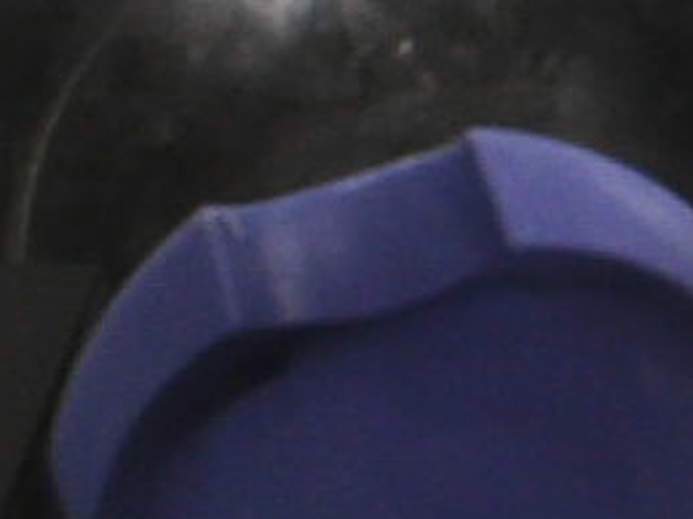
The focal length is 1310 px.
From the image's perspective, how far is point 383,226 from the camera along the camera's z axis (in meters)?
0.085

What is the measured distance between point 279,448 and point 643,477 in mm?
23

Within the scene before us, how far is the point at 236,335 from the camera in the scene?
81 millimetres

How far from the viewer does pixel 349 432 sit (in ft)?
0.281

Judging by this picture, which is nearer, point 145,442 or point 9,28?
point 145,442

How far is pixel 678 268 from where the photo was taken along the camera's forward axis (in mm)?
83

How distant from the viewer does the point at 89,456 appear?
0.280 ft

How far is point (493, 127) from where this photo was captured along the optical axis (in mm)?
176

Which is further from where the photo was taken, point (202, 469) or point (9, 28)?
point (9, 28)

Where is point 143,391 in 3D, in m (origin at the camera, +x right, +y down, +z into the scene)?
(-0.012, 0.008, 0.083)

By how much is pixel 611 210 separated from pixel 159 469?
0.107 ft

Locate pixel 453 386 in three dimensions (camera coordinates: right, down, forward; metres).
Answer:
(0.007, 0.008, 0.085)

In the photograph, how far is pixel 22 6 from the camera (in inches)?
7.05

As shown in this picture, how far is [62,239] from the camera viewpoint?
0.589 feet

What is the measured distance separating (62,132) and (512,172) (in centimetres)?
10.7

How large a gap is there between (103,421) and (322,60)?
0.099m

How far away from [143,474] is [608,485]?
2.9 centimetres

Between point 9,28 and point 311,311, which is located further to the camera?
point 9,28

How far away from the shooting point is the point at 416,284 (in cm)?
8.3

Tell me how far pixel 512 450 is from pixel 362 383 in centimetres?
1.0

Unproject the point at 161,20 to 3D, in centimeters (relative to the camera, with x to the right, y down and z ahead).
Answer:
(-2.5, -3.2, 17.7)
